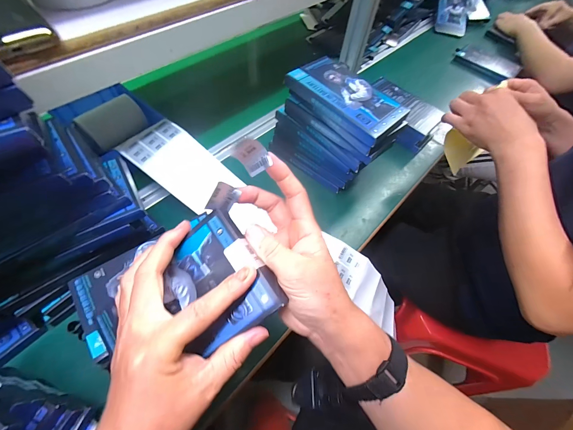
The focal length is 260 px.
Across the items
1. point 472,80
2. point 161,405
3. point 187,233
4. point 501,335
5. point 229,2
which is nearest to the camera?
point 161,405

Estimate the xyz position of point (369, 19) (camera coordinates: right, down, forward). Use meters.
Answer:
(0.175, -0.415, 0.555)

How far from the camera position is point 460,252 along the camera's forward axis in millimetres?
554

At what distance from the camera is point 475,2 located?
2.831 ft

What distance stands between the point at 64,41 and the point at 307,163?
1.141 feet

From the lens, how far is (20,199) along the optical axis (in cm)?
22.7

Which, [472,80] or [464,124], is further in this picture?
[472,80]

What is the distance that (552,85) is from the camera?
27.26 inches

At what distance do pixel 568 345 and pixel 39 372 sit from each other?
5.291 ft

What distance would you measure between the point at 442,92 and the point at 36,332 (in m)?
0.876

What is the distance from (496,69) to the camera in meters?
0.698

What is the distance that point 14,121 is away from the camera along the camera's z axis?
0.179 metres

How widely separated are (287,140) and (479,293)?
0.470 metres

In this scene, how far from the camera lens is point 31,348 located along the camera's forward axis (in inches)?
12.40

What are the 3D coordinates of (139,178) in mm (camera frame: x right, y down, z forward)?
(-256, -64, 455)

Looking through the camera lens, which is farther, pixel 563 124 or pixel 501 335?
pixel 501 335

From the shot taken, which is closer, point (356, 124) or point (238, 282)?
point (238, 282)

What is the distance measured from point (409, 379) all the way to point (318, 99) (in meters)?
0.341

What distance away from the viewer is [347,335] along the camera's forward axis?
21.5cm

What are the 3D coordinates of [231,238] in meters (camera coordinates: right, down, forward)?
(-0.045, 0.019, 0.213)

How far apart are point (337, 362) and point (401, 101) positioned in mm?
520

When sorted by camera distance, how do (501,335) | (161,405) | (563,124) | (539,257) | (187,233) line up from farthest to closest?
(501,335) → (563,124) → (539,257) → (187,233) → (161,405)

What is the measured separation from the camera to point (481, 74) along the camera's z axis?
696 mm
